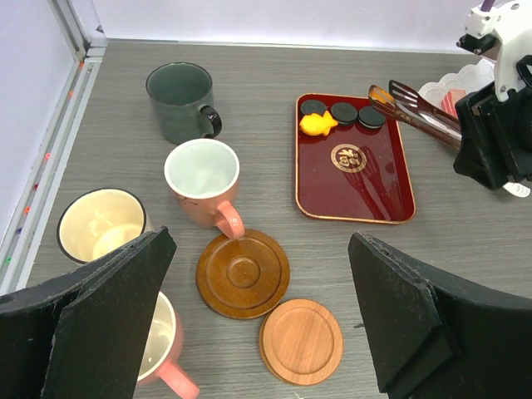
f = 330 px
> Which arrow key, right or left, moves a cursor on this image from the pink mug located at x=202, y=168 toward the cream mug located at x=104, y=218?
[A] right
[B] left
B
> Would pulling the dark red tray located at x=374, y=194 to the left bring it closer to the centre of the photo?
[A] no
[B] yes
B
> When the pink mug located at x=202, y=168 is pulled away from the cream mug located at x=104, y=218, which side of the pink mug located at x=202, y=168 goes last, right or left?
[A] left
[B] right
A
